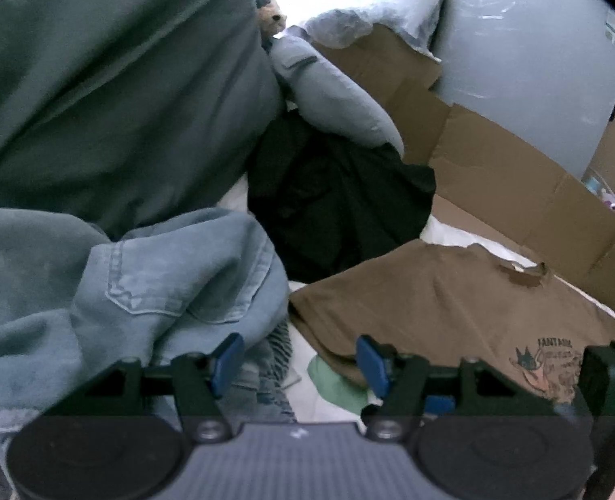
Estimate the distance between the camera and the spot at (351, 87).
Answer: About 338 millimeters.
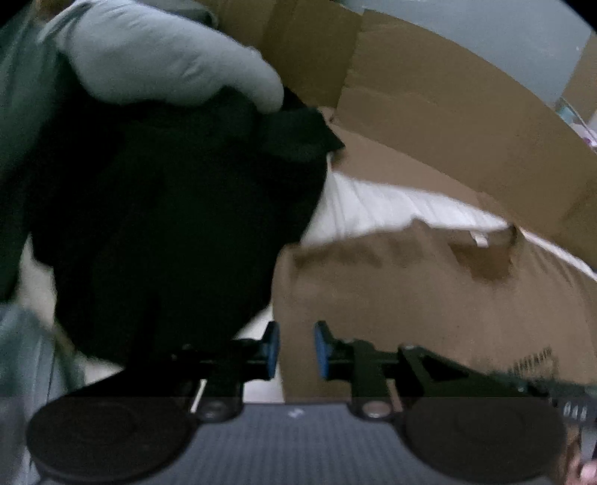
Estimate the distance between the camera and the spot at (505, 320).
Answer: About 233 millimeters.
